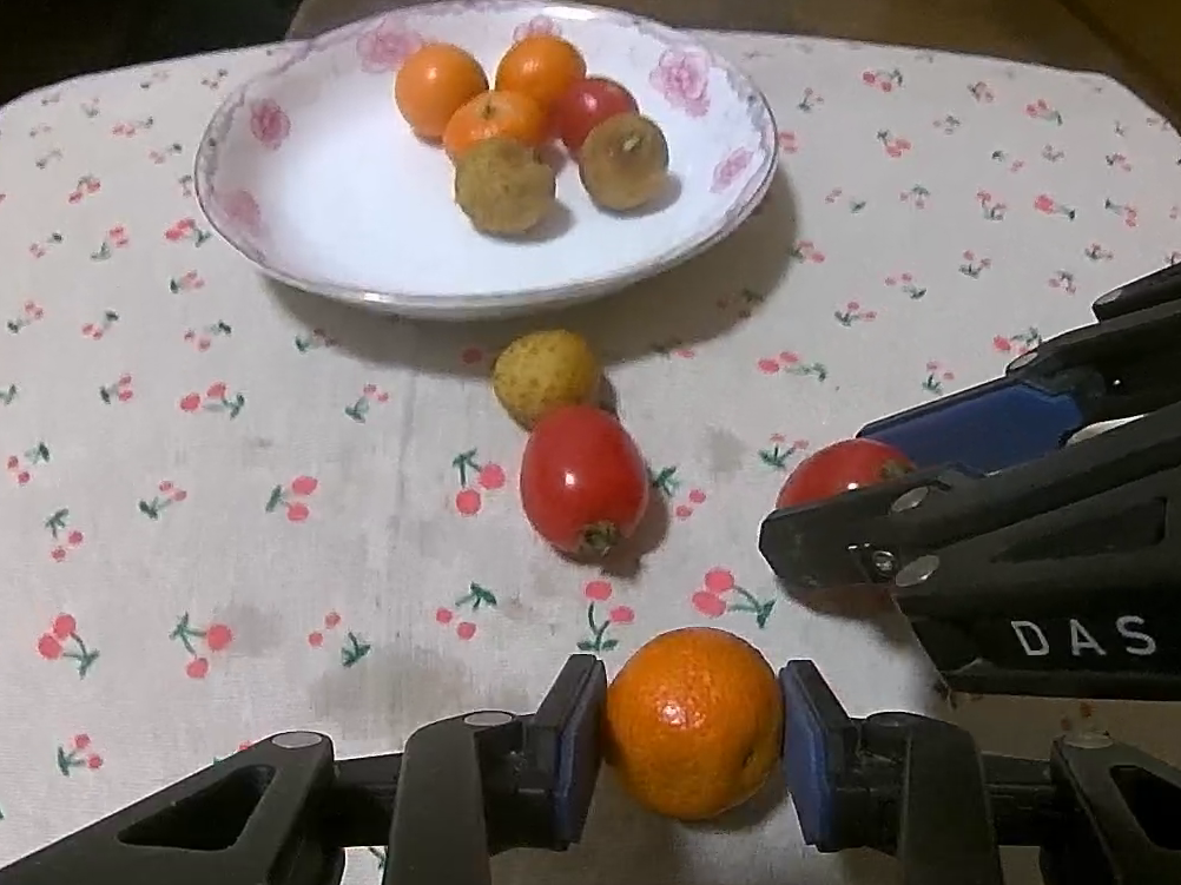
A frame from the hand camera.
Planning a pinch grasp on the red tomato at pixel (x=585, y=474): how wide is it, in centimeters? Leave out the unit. 2.8
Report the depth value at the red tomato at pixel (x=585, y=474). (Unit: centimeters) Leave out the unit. 18.5
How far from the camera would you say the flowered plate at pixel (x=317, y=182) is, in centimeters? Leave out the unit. 26.1
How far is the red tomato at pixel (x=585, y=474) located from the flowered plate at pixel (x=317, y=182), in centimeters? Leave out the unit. 16.0
